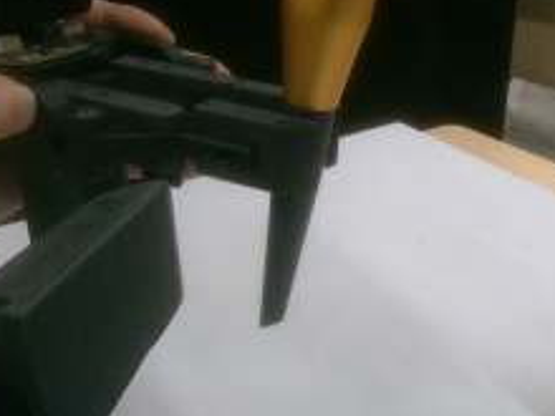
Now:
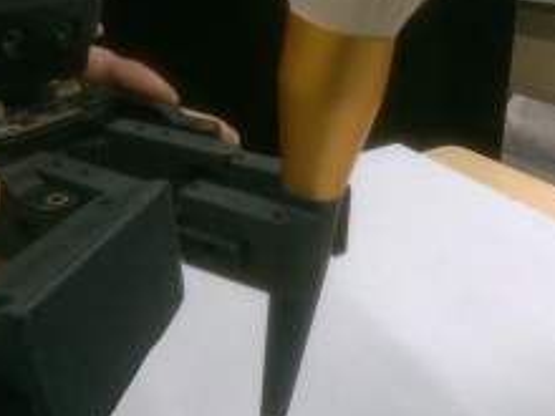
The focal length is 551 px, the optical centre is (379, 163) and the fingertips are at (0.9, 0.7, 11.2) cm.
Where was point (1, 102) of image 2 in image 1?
[18, 35]
